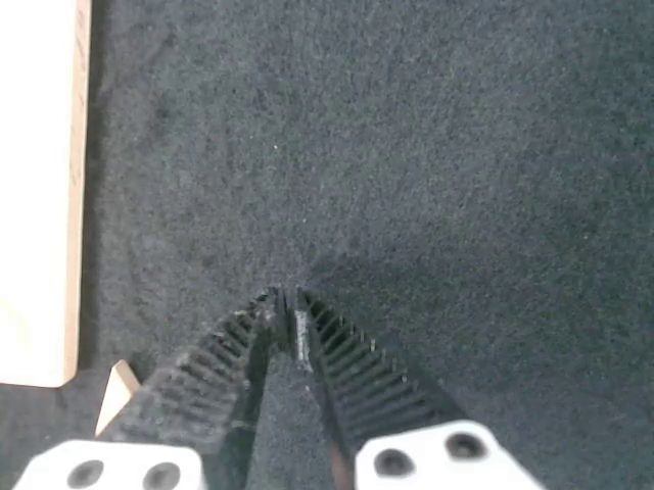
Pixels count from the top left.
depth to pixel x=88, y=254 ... 14 centimetres
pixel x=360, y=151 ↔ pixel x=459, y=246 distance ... 4 centimetres
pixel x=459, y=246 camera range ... 14 centimetres
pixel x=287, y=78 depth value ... 13 centimetres
